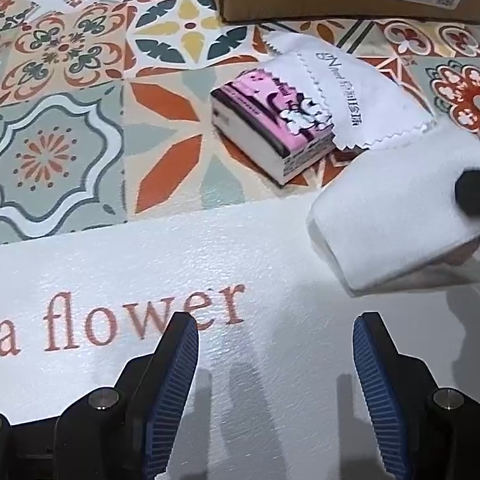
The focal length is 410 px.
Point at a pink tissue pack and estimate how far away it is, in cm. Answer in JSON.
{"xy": [281, 128], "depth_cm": 17.7}
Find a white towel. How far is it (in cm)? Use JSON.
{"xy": [388, 218], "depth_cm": 16.2}
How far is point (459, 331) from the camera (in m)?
0.167
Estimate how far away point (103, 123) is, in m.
0.206
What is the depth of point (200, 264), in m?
0.173
